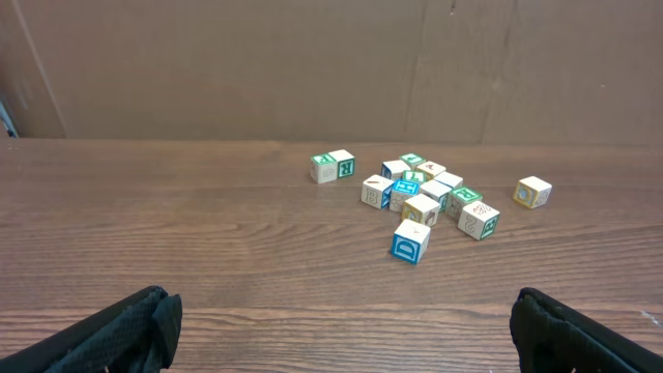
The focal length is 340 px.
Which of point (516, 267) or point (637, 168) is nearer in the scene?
point (516, 267)

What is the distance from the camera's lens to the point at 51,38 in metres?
0.561

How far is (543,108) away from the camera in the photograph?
0.608 m

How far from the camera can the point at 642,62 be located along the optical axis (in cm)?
57.3

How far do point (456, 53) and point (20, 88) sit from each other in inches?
30.68

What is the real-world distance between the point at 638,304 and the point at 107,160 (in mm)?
700

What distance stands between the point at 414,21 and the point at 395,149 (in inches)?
8.26

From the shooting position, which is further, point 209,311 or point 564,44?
point 564,44

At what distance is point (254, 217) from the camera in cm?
41.4

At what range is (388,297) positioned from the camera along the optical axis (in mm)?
310

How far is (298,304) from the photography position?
30.2cm

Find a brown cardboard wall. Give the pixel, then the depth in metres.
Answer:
(312, 62), 0.565 metres

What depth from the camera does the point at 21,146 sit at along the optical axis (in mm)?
572

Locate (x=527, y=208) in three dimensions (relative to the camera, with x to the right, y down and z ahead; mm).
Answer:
(259, 29, 444)

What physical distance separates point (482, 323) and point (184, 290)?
0.879 ft

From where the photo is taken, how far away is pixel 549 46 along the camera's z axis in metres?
0.554

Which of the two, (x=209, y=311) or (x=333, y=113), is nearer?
(x=209, y=311)

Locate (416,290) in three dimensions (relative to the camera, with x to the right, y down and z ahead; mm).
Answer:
(80, 98, 318)
